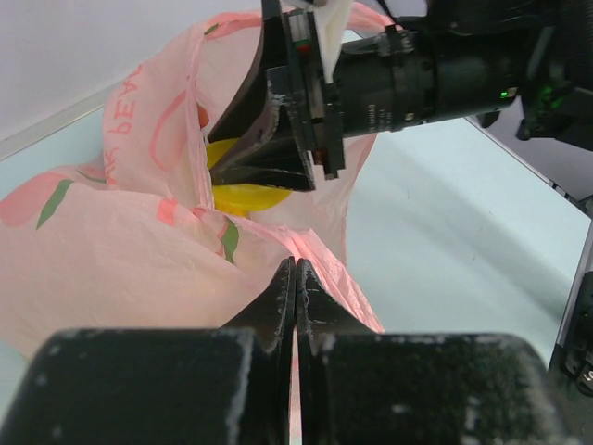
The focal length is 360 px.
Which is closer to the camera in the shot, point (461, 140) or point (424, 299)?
point (424, 299)

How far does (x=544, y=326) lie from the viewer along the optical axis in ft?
1.708

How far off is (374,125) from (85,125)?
416 millimetres

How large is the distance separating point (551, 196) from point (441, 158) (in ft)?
0.776

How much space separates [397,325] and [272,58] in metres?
0.362

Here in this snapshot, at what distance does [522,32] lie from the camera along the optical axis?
0.180 metres

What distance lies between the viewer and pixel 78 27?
1.342ft

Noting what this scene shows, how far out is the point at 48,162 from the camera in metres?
0.422

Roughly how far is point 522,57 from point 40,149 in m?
0.501

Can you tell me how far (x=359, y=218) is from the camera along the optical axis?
1.691ft

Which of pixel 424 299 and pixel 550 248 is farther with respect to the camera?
pixel 550 248

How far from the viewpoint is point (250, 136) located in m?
0.225

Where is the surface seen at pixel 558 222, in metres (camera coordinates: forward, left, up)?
(0.633, -0.453, -0.002)

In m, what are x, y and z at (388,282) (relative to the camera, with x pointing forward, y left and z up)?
(0.481, -0.112, -0.082)

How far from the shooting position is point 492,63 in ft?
0.613

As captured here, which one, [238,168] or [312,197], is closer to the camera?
[238,168]

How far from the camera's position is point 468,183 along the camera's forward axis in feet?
2.007

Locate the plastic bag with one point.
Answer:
(119, 250)
